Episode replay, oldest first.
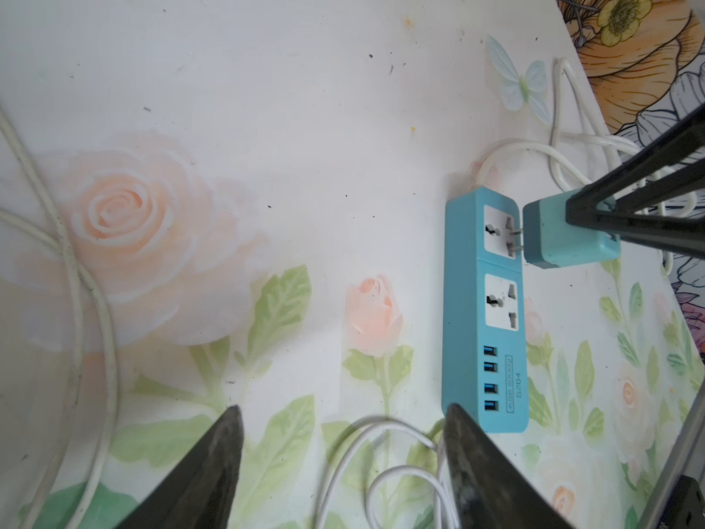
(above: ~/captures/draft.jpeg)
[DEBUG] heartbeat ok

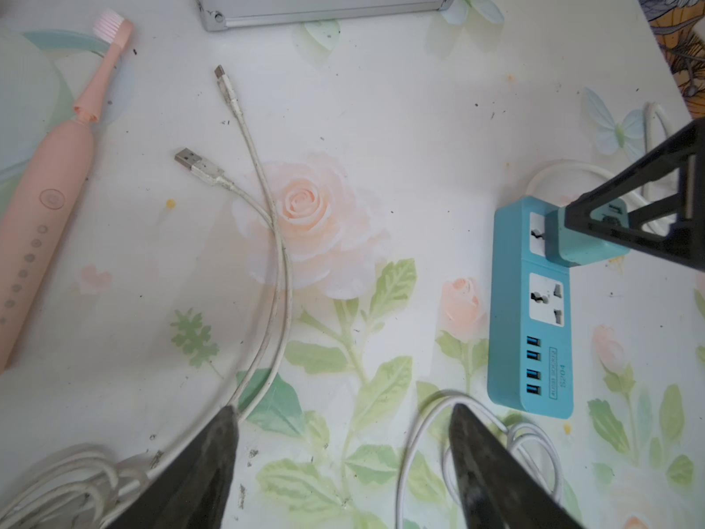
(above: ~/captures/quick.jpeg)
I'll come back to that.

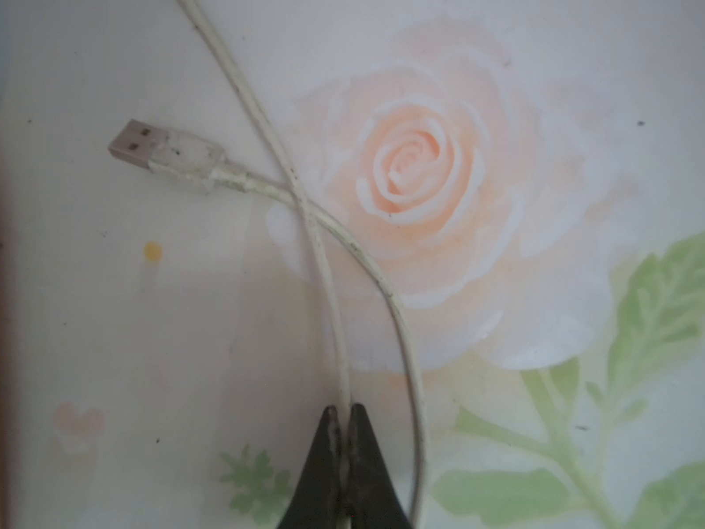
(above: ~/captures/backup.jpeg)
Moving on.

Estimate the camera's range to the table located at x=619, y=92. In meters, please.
0.097
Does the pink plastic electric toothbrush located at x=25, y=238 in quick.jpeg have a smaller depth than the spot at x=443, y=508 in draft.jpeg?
yes
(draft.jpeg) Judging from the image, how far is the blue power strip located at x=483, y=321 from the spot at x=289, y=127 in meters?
0.179
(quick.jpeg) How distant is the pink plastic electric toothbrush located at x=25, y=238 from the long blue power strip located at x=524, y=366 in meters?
0.317
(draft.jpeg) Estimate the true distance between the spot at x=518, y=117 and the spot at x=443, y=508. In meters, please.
0.346
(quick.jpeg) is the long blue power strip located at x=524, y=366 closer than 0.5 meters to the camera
yes
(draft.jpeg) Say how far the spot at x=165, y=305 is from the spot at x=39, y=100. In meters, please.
0.111
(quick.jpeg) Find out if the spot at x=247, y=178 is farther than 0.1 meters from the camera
yes
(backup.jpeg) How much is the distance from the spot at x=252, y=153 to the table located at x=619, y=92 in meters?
0.121
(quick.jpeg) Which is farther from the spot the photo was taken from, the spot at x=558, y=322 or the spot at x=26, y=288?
spot at x=558, y=322
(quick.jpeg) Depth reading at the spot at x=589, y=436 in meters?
0.263
